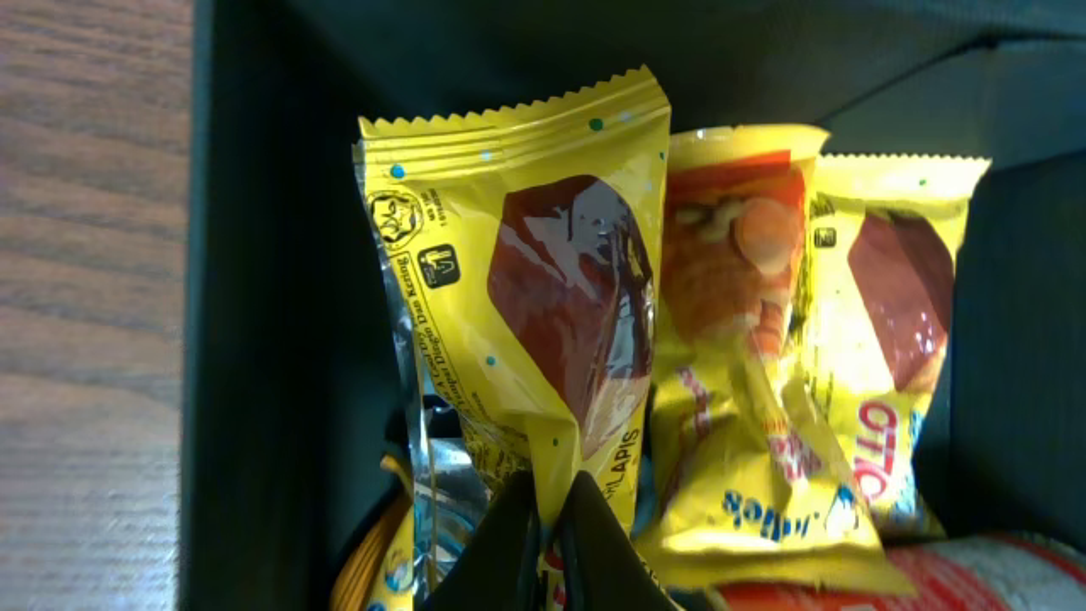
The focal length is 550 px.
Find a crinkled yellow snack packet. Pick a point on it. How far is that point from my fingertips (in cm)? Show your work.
Where the fingertips would meet: pixel (541, 500), depth: about 9.5 cm
Crinkled yellow snack packet: pixel (515, 192), depth: about 7.7 cm
Forward = object depth - fingertip depth = 7.7 - 9.5 = -1.8 cm
Right of the fingertips: about -0.3 cm
Down from the fingertips: about -4.9 cm
Straight-line distance = sqrt(forward^2 + right^2 + down^2) = sqrt((-1.8)^2 + (-0.3)^2 + (-4.9)^2) = 5.2 cm
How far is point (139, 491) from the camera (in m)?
0.137
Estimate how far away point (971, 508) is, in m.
0.162
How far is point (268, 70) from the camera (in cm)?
8.7
